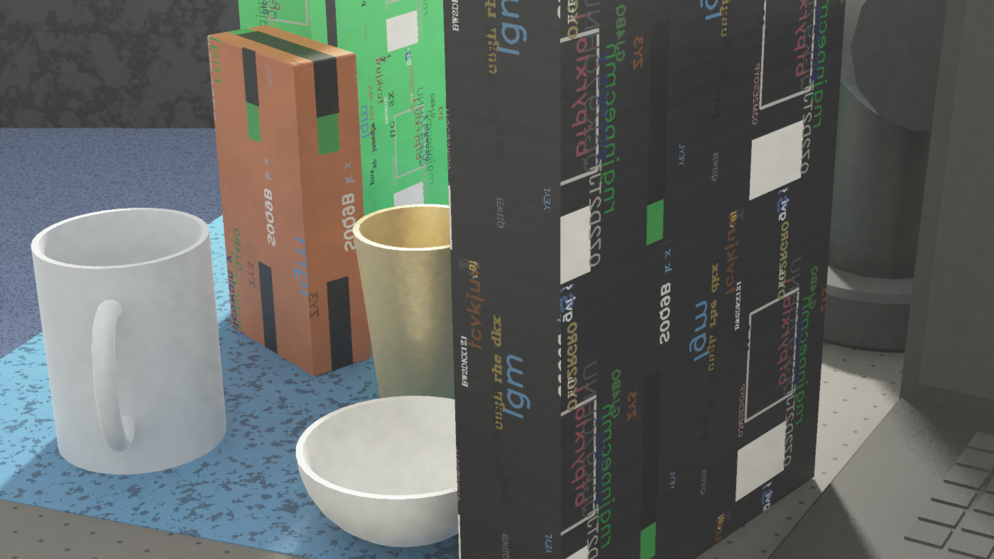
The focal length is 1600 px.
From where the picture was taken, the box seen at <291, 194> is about 83.7 centimeters away.
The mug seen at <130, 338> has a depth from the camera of 74.4 centimeters.
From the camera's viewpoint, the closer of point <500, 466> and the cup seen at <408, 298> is point <500, 466>.
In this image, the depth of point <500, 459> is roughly 62.1 centimeters.
